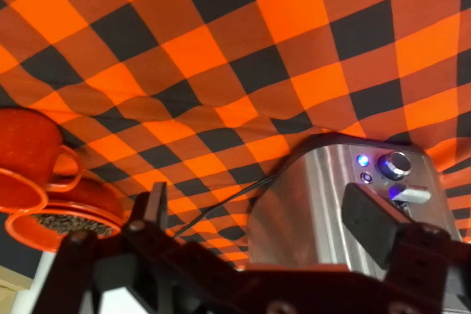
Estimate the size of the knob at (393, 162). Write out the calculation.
True size ~ 2.7 cm
Opposite edges: (389, 152), (400, 179)
Size in the image = sqrt((400 - 389)**2 + (179 - 152)**2) = 29 px
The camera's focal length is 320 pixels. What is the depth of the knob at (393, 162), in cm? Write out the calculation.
Distance from the camera = focal length * true size / size in the image = 320 * 2.7 / 29 = 29.8 cm
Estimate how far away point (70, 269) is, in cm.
9.3
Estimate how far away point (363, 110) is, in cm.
30.1
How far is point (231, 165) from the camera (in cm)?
39.1
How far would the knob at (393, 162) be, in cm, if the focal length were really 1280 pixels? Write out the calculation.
Distance from the camera = focal length * true size / size in the image = 1280 * 2.7 / 29 = 119.2 cm
